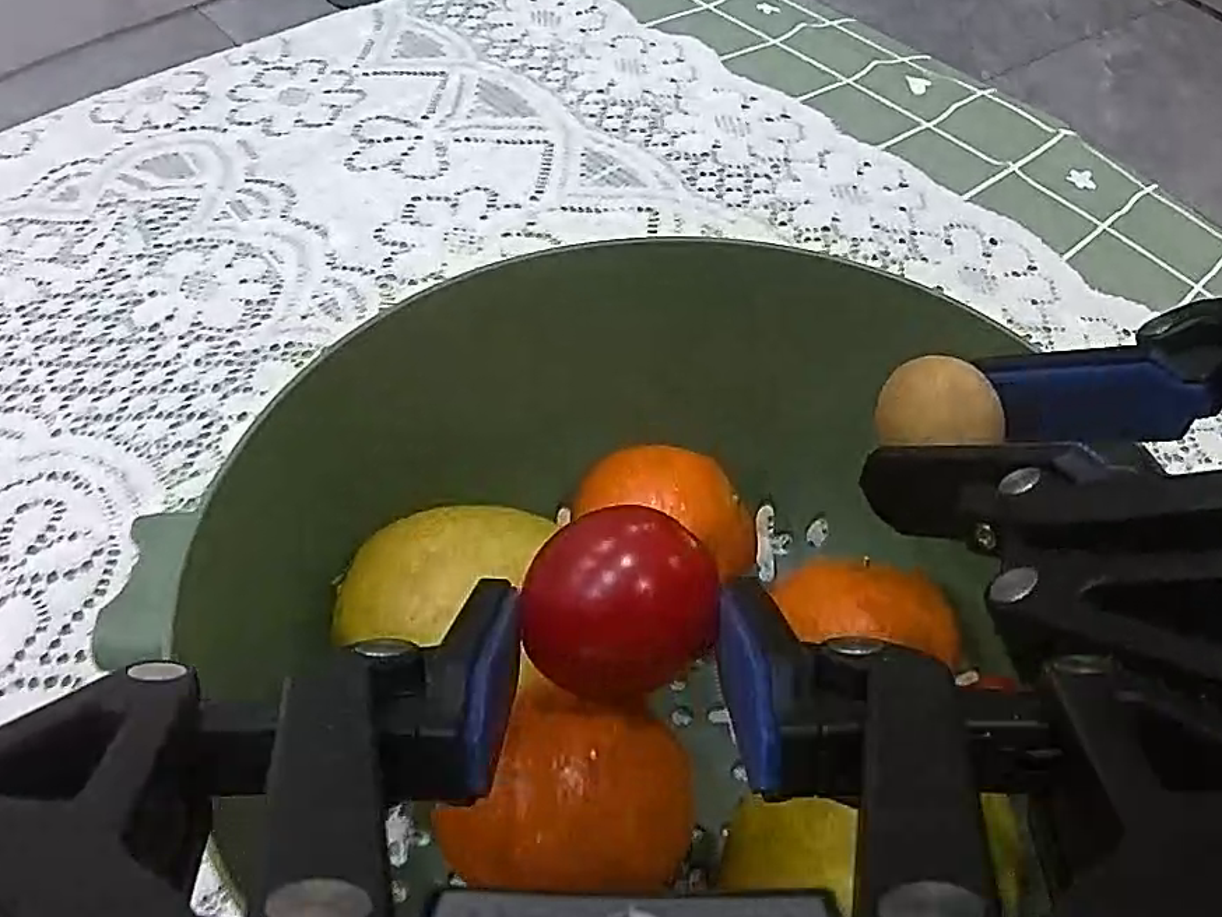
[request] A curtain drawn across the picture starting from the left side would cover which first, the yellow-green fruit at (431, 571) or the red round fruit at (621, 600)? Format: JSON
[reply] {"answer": "the yellow-green fruit"}
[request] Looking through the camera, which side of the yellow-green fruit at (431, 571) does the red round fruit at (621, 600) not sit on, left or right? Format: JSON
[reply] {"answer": "left"}
